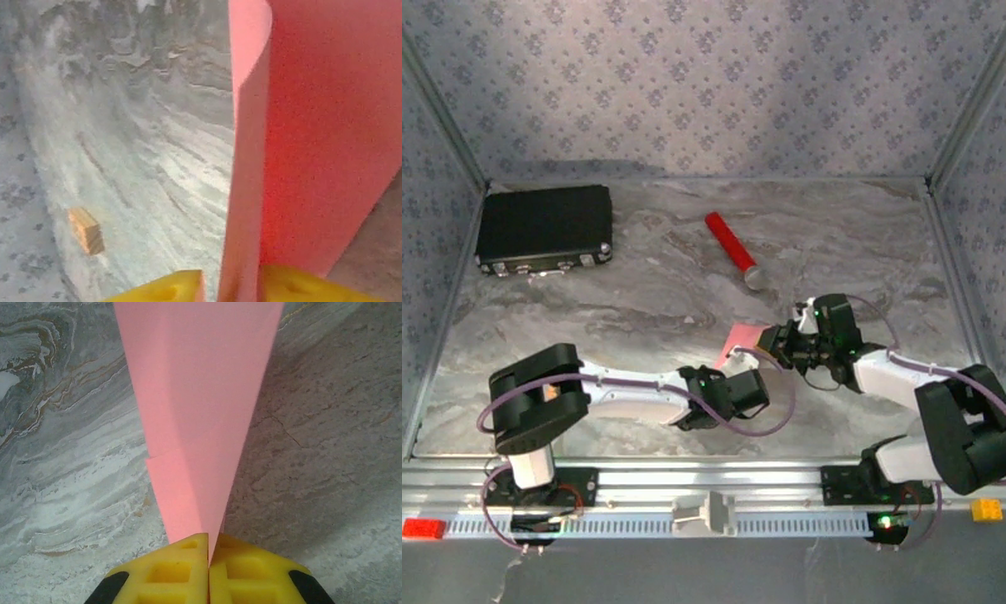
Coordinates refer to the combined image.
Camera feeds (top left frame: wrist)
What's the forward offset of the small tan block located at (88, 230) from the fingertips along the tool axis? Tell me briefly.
Roughly 10.7 inches ahead of the tips.
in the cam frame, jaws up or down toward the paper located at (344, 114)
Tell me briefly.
Up.
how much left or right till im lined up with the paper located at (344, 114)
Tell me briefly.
It's 1.0 inches to the right.
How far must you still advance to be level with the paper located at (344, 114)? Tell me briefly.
Approx. 1.1 inches.
